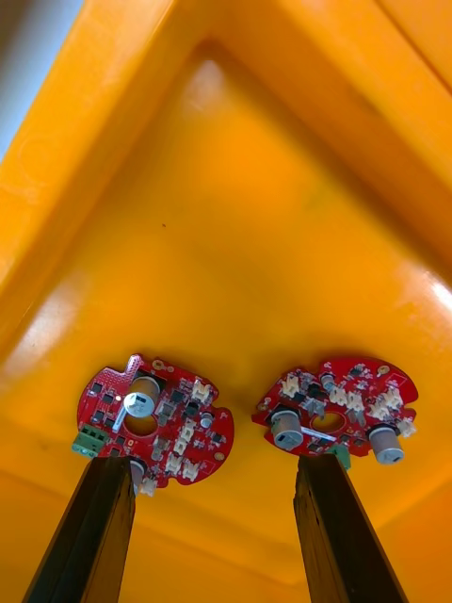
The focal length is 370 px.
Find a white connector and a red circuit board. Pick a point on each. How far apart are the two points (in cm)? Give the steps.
White connector: pixel (291, 386), depth ≈ 19.7 cm
Red circuit board: pixel (104, 397), depth ≈ 20.7 cm
Difference across the image ≈ 10.3 cm
Depth difference = 20.7 - 19.7 = 1.0 cm
Straight-line distance = sqrt(difference across the image^2 + depth difference^2) = sqrt(10.3^2 + 1.0^2) = 10.3 cm
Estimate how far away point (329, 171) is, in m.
0.165
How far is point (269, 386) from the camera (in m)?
0.217
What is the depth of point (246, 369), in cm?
21.1
